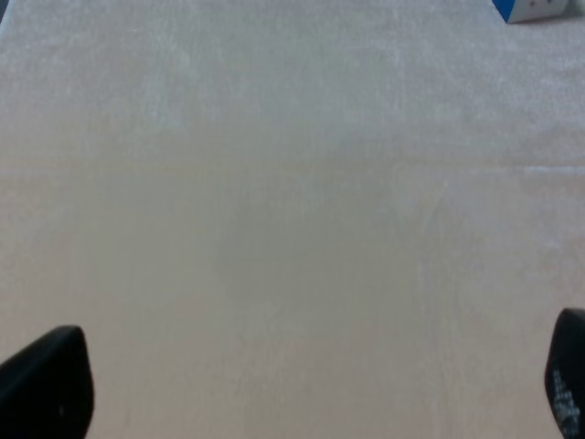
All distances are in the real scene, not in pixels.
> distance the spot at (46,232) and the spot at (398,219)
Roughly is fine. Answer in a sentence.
The Euclidean distance from the spot at (46,232) to the spot at (398,219) measures 24 cm.
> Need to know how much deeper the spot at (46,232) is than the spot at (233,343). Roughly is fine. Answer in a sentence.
The extra depth of the spot at (46,232) over the spot at (233,343) is 5 cm.
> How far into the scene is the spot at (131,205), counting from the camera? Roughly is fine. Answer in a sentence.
The spot at (131,205) is at a depth of 40 cm.
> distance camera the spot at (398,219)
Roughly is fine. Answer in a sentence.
The estimated depth of the spot at (398,219) from the camera is 39 cm.
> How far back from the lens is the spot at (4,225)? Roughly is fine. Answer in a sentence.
The spot at (4,225) appears at a camera distance of 39 cm.
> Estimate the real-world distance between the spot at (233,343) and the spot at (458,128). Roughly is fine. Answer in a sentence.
In the real scene, the spot at (233,343) and the spot at (458,128) are separated by 25 cm, point to point.
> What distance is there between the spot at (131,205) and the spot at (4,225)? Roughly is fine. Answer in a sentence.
As the crow flies, the spot at (131,205) to the spot at (4,225) is 9 cm.
